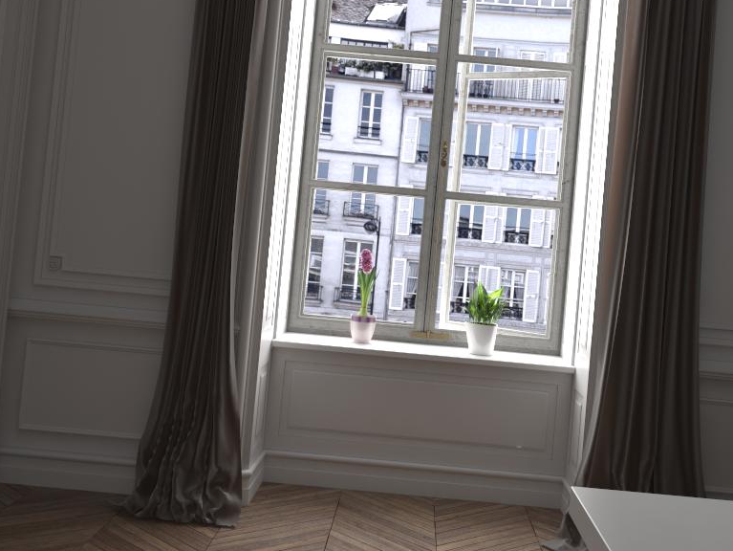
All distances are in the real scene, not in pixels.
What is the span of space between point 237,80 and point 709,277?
2288 mm

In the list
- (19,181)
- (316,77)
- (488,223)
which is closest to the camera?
(19,181)

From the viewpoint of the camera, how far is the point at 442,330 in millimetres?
4473

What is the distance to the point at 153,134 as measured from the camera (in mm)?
3852

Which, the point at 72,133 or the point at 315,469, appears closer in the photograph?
the point at 72,133

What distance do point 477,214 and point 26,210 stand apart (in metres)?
4.22

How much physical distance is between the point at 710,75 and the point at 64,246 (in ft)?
9.83

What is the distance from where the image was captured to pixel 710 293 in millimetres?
3732

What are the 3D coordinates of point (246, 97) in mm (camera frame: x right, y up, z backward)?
(-532, 788, -3712)

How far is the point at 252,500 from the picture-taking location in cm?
394

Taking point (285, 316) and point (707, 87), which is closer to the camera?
point (707, 87)

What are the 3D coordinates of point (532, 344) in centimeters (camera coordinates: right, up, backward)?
(88, -36, -445)

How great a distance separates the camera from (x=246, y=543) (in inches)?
135

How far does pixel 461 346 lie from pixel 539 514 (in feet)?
3.02

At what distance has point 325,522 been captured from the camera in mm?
3726

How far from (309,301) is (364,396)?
3.20 metres

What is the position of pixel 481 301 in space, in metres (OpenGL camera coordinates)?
(0.58, -0.13, -4.24)

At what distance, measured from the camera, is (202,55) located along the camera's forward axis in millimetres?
3707

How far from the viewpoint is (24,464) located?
3927mm

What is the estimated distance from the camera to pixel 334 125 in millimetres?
7271

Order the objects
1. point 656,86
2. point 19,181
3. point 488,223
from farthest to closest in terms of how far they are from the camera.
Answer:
1. point 488,223
2. point 19,181
3. point 656,86

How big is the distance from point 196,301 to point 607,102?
2061mm
